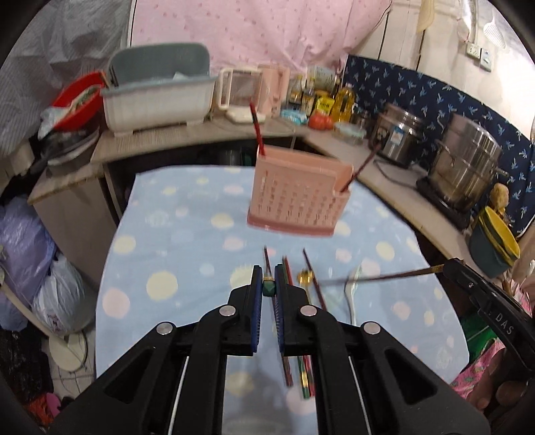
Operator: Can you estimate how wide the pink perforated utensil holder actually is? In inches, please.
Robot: 7.1 inches
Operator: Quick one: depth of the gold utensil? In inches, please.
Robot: 12.7 inches
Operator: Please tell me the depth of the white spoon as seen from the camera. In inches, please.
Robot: 12.2 inches
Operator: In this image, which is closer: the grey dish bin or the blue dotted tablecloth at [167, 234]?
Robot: the blue dotted tablecloth
